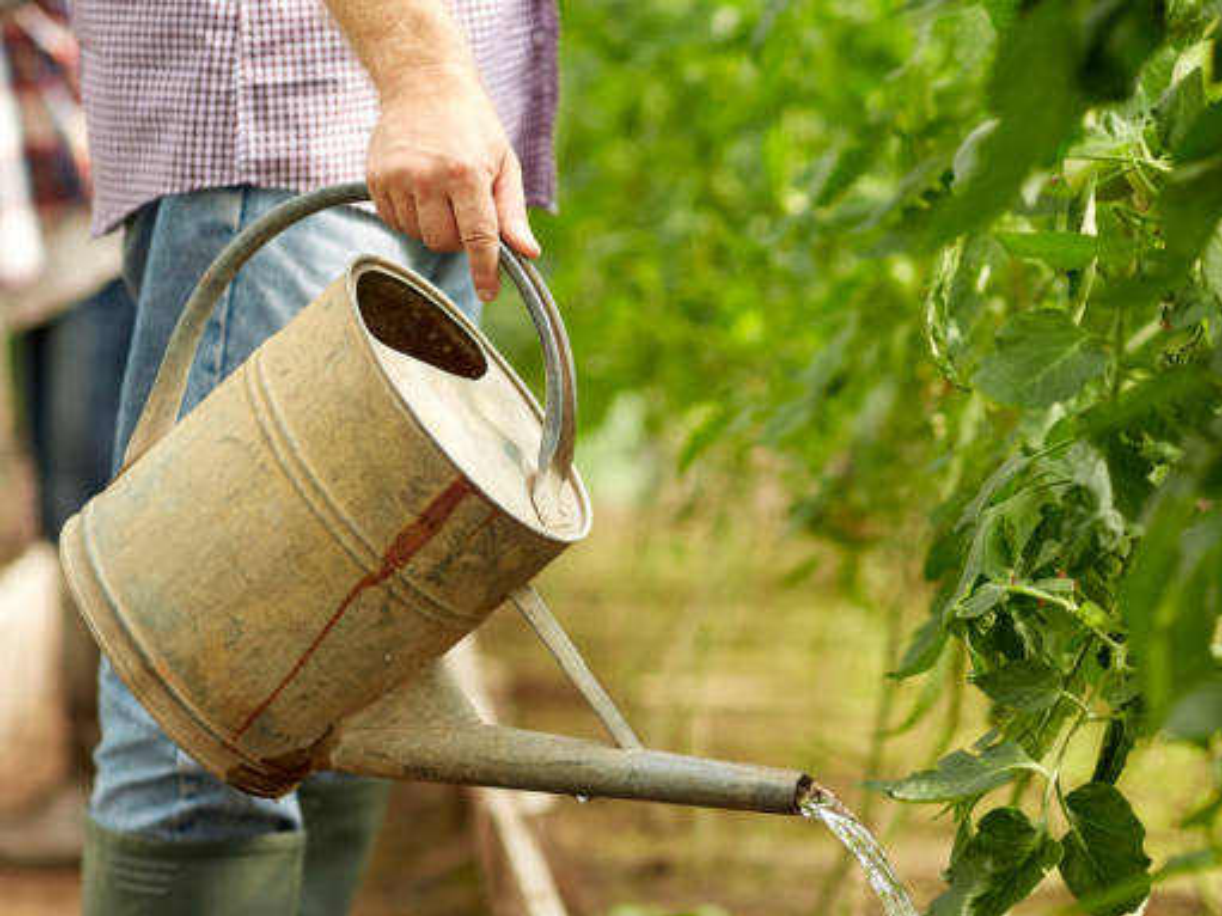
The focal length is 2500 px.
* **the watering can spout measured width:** 3 centimetres
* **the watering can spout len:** 27 centimetres
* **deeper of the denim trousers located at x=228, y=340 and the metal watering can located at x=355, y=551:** The denim trousers
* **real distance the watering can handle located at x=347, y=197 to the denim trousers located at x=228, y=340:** 18 centimetres
